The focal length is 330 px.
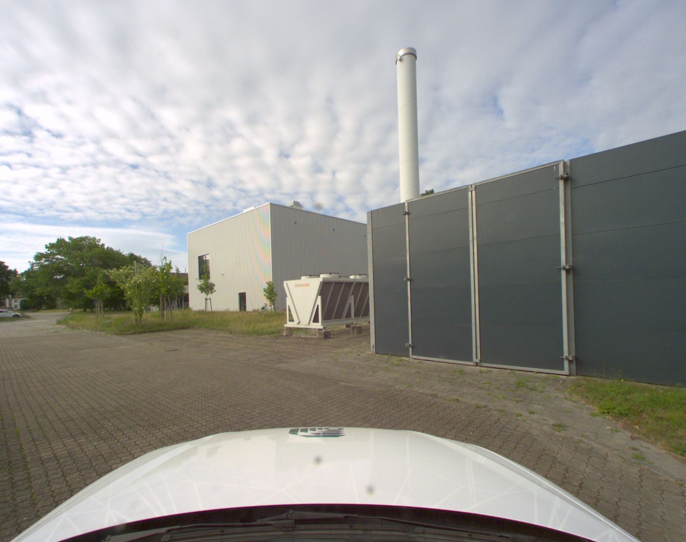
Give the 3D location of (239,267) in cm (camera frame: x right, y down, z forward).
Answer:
(-1554, -49, 4878)

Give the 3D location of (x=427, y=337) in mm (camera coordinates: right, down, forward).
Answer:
(1902, 1516, 7758)

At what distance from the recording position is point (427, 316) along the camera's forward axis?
7.75 metres

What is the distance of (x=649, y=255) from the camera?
5684 mm

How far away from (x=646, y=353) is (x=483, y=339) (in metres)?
2.34

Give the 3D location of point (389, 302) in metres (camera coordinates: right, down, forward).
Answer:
(1.16, 0.80, 8.62)

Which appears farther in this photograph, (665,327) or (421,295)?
(421,295)

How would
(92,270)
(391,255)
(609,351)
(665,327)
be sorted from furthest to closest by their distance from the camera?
(92,270), (391,255), (609,351), (665,327)

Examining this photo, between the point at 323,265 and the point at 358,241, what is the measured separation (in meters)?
10.2

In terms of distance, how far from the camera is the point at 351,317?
48.3 feet

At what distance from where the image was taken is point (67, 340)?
53.0ft

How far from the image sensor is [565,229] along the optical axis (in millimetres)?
6330

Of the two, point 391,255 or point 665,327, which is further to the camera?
point 391,255

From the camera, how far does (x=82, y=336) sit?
18.3 meters

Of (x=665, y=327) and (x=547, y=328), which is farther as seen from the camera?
(x=547, y=328)

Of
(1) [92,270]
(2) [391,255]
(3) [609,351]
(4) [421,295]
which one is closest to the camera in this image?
(3) [609,351]

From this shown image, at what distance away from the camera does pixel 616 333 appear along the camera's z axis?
585 centimetres

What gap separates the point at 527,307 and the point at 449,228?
7.26 feet

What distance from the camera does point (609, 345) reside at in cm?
588

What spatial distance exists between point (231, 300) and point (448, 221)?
47158mm

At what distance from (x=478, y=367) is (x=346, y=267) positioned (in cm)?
4854

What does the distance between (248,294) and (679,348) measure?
45745mm

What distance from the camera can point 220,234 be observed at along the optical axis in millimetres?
52446
